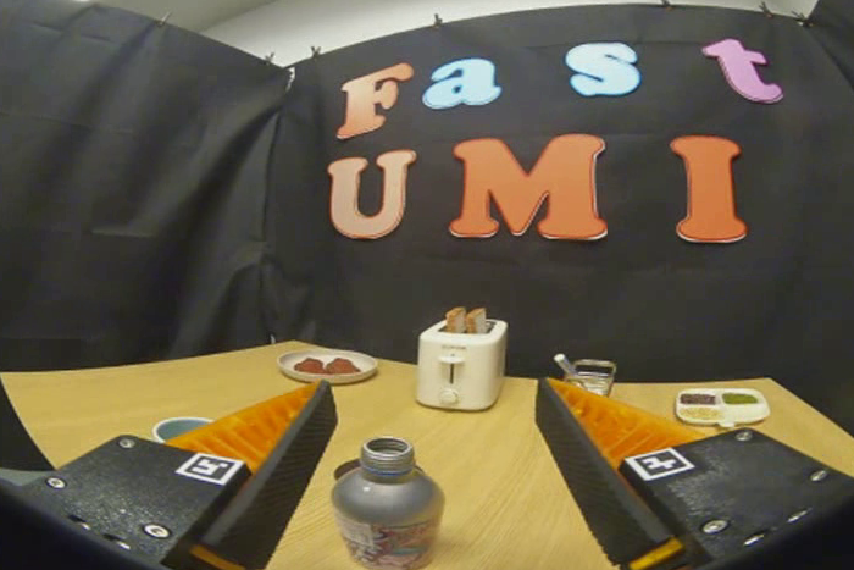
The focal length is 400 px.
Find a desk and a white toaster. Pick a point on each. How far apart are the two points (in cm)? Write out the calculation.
Desk: pixel (504, 507), depth ≈ 30.6 cm
White toaster: pixel (461, 364), depth ≈ 57.7 cm
Gap in the image plane ≈ 9.2 cm
Depth gap = 57.7 - 30.6 = 27.1 cm
Total distance = sqrt(gap in the image plane^2 + depth gap^2) = sqrt(9.2^2 + 27.1^2) = 28.6 cm
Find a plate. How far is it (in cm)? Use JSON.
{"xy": [327, 365], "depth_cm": 80.4}
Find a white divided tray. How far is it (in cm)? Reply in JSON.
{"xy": [721, 407], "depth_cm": 45.5}
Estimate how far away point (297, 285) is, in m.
1.154
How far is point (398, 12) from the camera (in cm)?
119.0
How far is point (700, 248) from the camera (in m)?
0.687
